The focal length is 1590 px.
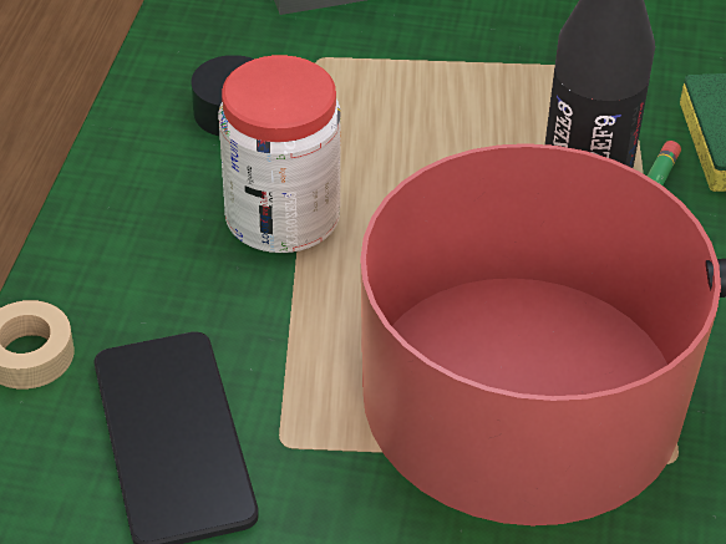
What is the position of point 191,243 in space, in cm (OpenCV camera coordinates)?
(-11.5, -1.9, 105.8)

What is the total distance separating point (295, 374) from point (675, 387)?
24.2 cm

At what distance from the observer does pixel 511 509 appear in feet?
2.932

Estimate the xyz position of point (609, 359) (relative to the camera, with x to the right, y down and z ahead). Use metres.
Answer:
(0.153, 0.054, 0.986)

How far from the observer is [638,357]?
38.86 inches

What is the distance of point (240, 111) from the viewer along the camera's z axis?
3.208 feet

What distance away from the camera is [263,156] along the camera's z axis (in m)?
0.984

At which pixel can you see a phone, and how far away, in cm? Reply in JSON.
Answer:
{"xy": [174, 442], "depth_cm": 93.1}

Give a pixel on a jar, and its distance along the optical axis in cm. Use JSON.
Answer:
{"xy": [280, 153], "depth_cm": 98.1}

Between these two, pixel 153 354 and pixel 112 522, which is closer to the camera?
pixel 112 522

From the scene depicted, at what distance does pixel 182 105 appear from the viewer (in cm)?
115.7

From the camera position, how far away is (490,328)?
1003mm

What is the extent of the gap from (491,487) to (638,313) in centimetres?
18.2

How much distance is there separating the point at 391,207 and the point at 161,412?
18.5cm

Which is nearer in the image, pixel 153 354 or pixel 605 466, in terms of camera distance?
pixel 605 466

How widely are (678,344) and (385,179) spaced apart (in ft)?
0.816

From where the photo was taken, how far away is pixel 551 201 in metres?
0.984

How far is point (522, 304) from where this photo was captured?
1.017m
